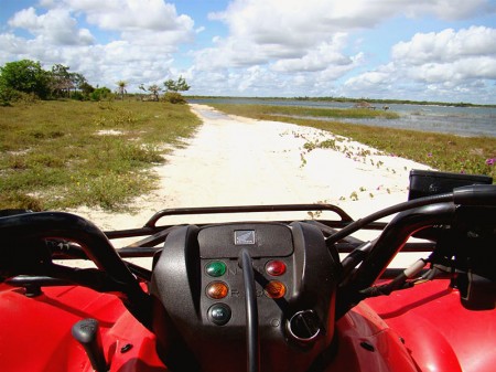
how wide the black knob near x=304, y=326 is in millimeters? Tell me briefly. Measured across, the black knob near x=304, y=326 comes to 40 millimetres.
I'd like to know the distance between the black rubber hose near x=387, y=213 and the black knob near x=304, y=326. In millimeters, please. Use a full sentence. A straight line from the black rubber hose near x=387, y=213 to the black knob near x=304, y=326 would be 176 millimetres long.
